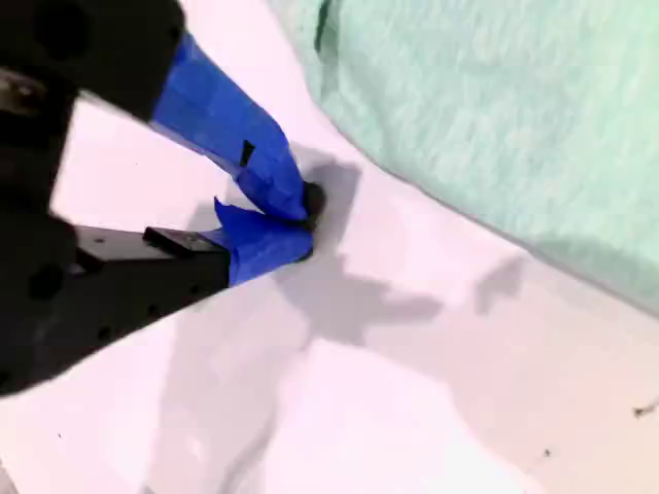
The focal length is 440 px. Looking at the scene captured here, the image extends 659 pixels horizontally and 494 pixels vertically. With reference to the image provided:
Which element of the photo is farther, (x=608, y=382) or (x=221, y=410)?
(x=221, y=410)

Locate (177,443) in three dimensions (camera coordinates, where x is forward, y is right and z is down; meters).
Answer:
(0.145, -0.056, 0.072)

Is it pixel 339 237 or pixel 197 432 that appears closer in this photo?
pixel 339 237

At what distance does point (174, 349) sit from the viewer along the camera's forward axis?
0.14 meters

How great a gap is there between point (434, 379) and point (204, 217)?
80mm

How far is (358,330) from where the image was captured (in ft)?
0.33

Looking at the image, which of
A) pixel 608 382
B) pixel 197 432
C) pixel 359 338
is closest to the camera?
pixel 608 382

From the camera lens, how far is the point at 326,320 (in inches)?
4.15

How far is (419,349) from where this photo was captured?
91mm

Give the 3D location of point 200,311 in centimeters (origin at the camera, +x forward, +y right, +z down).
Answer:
(13.3, -4.5, 2.4)

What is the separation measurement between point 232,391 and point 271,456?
2.2 centimetres

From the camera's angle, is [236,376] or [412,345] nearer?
[412,345]

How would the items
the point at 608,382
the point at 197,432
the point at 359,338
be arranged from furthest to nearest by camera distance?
the point at 197,432
the point at 359,338
the point at 608,382

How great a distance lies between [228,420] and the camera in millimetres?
130

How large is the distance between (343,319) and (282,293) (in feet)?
0.07

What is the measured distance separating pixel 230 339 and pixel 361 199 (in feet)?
0.21

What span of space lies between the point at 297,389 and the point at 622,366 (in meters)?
0.07

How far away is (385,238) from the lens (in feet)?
0.31

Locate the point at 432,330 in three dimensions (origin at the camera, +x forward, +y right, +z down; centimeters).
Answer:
(8.9, 1.6, 2.0)

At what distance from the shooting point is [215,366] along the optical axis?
13.1cm

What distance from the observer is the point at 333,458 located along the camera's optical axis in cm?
10.8

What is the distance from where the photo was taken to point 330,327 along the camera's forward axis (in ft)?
0.34
